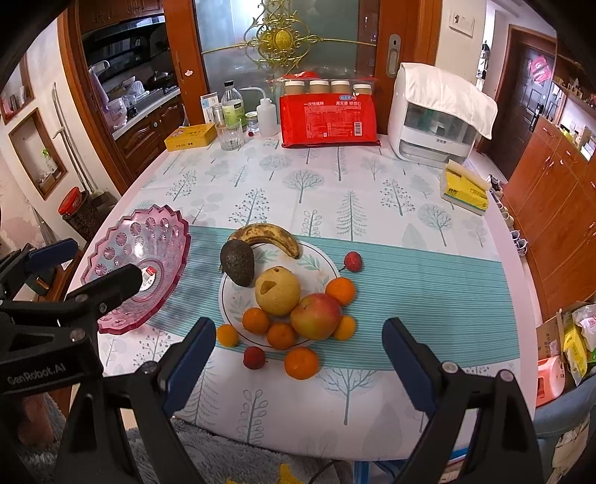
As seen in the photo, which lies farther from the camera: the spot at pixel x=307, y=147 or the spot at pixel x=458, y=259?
The spot at pixel x=307, y=147
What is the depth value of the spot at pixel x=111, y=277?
3.5 in
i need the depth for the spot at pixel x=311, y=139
23.1 in
